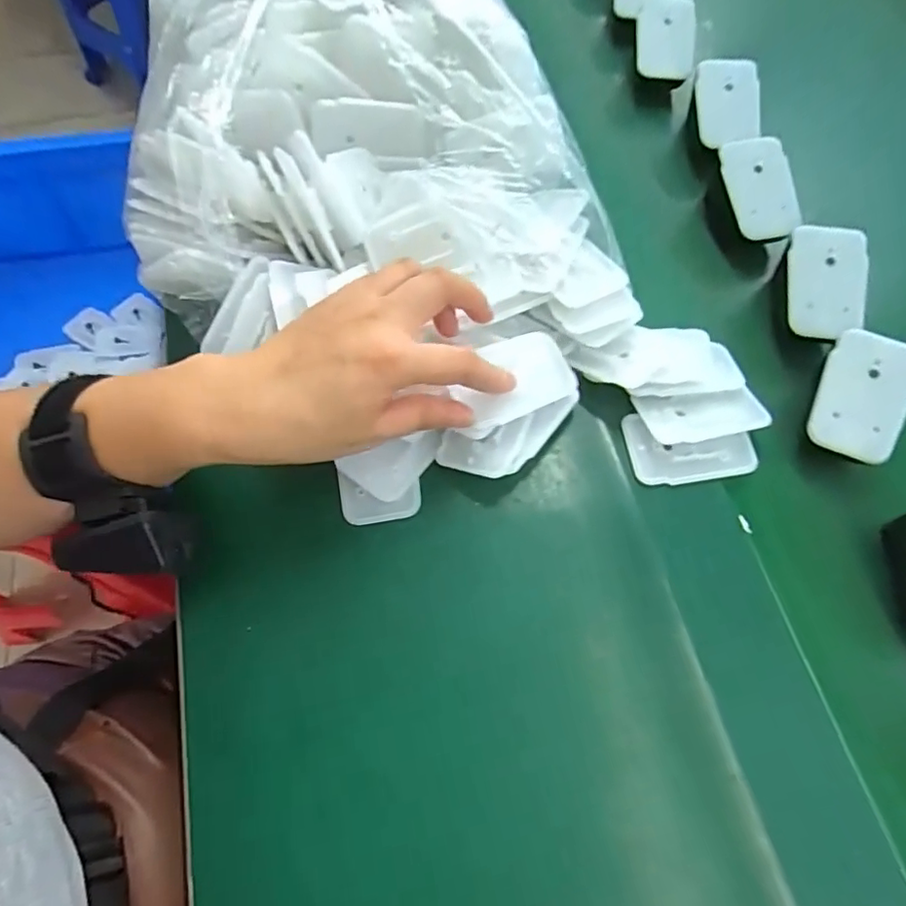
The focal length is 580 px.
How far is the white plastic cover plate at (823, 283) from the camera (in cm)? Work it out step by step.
Opposite edges: (826, 226), (826, 340)
True span ≈ 6.8 cm
Span in the image = 340 − 226 = 114 px
Depth = focal length × true span ÷ span in the image = 580 × 6.8 ÷ 114 = 34.6 cm
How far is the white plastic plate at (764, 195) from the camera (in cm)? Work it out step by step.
Opposite edges: (747, 139), (773, 240)
True span ≈ 6.8 cm
Span in the image = √((773 − 747)² + (240 − 139)²) = 104 px
Depth = focal length × true span ÷ span in the image = 580 × 6.8 ÷ 104 = 37.9 cm
